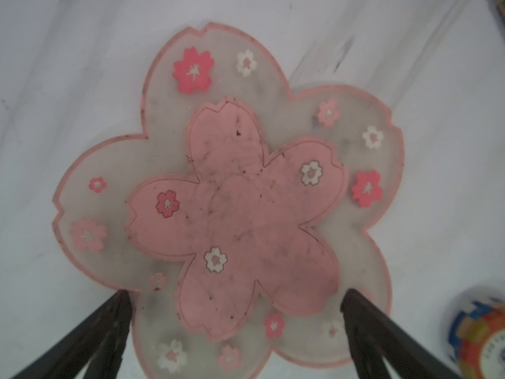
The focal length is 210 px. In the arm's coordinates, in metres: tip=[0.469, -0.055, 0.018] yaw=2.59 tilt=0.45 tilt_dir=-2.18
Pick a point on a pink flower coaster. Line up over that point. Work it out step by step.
Pink flower coaster: at (239, 205)
Where the gripper would land: (232, 298)
Offset right in the image ≈ 0.004 m
Offset up in the image ≈ 0.040 m
Image right, in the arm's axes = (cos(yaw), sin(yaw)) = (cos(2.59), sin(2.59)) = (-0.852, 0.524)
Image up, in the arm's axes = (-sin(yaw), cos(yaw)) = (-0.524, -0.852)
Move = offset right · image right + offset up · image up = 0.004 · (-0.852, 0.524) + 0.040 · (-0.524, -0.852) = (-0.024, -0.032) m
New position = tip + move = (0.469, -0.055) + (-0.024, -0.032) = (0.445, -0.087) m
Distance to move = √((-0.024)² + (-0.032)²) = 0.040 m
Lined up before moving (within 0.02 m)? 0.040 ≥ 0.02, so no
